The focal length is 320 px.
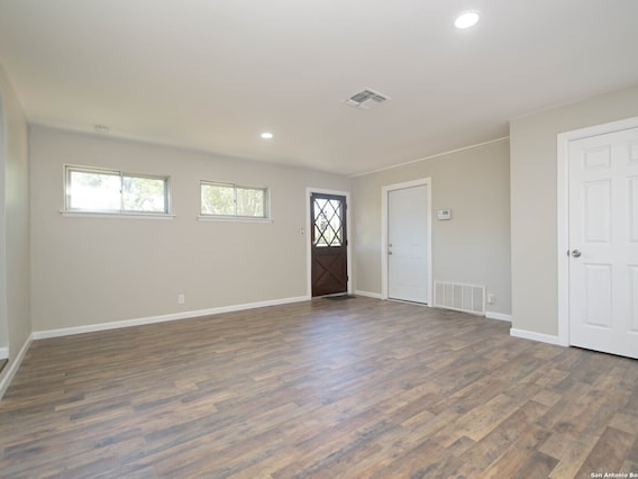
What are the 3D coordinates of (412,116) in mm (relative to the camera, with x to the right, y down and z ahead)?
(1091, -1422, 3660)

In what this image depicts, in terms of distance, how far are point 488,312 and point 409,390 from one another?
2.96 m

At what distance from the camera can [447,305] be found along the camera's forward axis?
5.29 meters

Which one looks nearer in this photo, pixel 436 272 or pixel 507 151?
pixel 507 151

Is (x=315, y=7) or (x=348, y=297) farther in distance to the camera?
(x=348, y=297)

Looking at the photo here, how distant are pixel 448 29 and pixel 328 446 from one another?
2770mm

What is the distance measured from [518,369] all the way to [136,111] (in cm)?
466

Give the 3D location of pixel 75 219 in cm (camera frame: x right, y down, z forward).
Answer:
(-316, -26, 429)

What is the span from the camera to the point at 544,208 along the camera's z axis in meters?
3.52

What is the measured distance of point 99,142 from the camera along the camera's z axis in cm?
444

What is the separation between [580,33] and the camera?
217 centimetres

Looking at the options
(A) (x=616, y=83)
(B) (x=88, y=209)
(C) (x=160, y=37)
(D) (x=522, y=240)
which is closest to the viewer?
(C) (x=160, y=37)

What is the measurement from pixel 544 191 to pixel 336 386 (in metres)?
3.10

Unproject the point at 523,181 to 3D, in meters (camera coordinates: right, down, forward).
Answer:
(2.42, -0.68, 3.68)

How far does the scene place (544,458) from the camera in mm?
1677

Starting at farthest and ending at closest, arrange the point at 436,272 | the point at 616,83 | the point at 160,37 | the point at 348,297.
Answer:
1. the point at 348,297
2. the point at 436,272
3. the point at 616,83
4. the point at 160,37

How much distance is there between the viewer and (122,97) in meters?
3.24

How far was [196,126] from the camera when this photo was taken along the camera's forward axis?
13.2ft

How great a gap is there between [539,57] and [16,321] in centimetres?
520

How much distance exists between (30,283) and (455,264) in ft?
19.2

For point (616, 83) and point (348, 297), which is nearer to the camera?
point (616, 83)

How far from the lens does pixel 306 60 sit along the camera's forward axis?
2.54 m

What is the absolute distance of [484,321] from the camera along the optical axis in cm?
455
